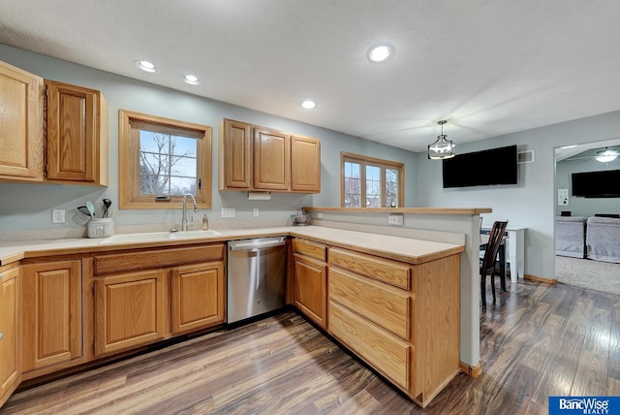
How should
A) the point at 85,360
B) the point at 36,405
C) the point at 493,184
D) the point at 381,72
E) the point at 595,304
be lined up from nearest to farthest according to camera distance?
the point at 36,405
the point at 85,360
the point at 381,72
the point at 595,304
the point at 493,184

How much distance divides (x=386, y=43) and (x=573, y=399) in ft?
8.73

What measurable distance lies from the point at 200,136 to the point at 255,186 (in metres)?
0.87

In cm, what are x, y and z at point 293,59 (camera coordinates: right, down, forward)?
(-15, -128, 202)

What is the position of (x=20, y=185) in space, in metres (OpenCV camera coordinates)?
(-2.34, -0.18, 1.88)

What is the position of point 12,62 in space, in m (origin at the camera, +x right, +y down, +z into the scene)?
(-2.39, -1.16, 1.87)

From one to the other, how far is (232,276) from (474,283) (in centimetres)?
197

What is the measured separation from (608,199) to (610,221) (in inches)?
148

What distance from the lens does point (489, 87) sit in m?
2.46

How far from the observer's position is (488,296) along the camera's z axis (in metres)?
3.04

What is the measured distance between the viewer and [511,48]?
1841mm

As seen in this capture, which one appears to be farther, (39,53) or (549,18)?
(39,53)

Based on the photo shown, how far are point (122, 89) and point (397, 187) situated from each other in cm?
486

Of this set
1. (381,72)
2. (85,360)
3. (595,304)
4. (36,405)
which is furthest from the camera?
(595,304)

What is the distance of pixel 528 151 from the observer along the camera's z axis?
3.83m

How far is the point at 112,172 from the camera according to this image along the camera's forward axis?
2.21 m

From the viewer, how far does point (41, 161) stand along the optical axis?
1746 mm

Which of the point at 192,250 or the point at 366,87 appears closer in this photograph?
the point at 192,250

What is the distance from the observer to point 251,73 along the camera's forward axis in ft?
7.29

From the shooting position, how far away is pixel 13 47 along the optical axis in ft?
6.13

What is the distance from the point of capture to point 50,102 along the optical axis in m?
1.76

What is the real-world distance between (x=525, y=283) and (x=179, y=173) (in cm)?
509

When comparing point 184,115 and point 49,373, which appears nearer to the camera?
point 49,373
